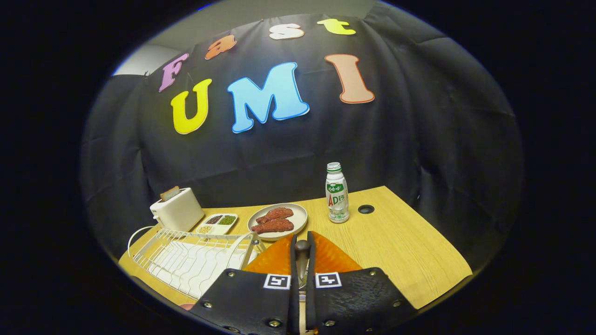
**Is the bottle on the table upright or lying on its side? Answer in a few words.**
It is upright.

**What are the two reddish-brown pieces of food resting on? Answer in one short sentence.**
The two reddish-brown pieces of food are on a round plate.

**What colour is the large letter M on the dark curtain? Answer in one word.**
Blue

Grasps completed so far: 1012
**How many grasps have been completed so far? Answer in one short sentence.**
1012 grasps have been completed so far.

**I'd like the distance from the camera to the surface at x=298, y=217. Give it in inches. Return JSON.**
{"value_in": 19.0}

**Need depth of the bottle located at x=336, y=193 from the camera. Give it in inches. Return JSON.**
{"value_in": 15.4}

